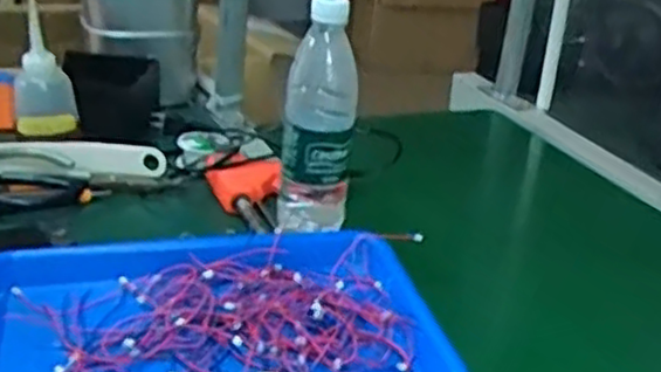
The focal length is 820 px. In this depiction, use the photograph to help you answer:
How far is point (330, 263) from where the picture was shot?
2.345ft

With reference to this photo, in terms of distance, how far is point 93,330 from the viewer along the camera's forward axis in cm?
63.5

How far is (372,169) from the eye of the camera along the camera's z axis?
94.0cm

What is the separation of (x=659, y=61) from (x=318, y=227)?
0.700m

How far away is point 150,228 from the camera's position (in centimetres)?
84.0

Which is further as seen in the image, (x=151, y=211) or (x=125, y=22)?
(x=125, y=22)

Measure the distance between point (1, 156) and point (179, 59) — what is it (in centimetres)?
30.5

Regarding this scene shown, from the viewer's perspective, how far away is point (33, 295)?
0.671 meters

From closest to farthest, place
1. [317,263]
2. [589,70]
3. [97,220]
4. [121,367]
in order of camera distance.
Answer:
[121,367]
[317,263]
[97,220]
[589,70]

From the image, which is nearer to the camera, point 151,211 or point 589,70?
point 151,211

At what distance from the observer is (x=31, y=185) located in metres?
0.820

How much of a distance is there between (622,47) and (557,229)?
0.341 metres

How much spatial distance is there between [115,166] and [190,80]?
11.13 inches

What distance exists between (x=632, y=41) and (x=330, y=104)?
0.719 metres

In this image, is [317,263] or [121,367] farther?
[317,263]

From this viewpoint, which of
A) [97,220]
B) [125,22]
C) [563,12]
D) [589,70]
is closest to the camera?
[97,220]

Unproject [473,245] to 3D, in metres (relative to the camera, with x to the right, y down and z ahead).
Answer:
(0.225, 0.093, 1.269)

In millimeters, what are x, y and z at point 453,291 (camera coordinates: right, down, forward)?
(193, 166, 1265)

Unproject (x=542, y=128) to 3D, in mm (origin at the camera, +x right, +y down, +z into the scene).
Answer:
(311, -86, 1184)

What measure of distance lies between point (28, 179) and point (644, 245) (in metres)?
0.740

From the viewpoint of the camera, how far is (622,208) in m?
1.072

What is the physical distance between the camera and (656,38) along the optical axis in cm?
121.0

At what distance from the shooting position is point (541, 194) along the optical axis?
1.207 m
